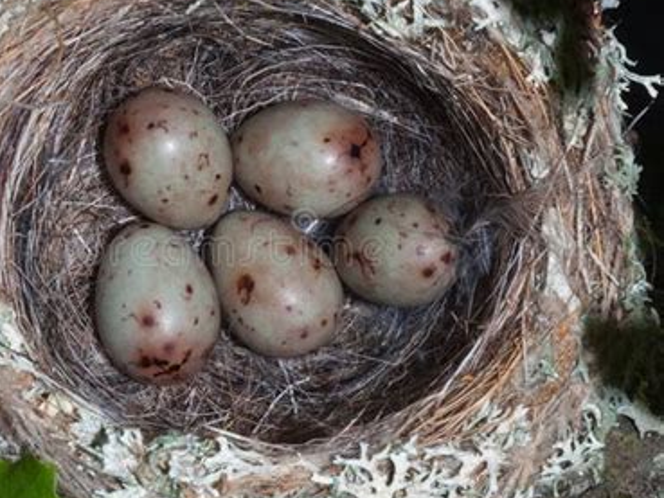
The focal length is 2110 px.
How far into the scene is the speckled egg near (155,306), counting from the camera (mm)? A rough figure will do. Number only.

251

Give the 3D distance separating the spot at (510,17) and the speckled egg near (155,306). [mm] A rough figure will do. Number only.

57

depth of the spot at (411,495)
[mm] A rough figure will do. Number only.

224

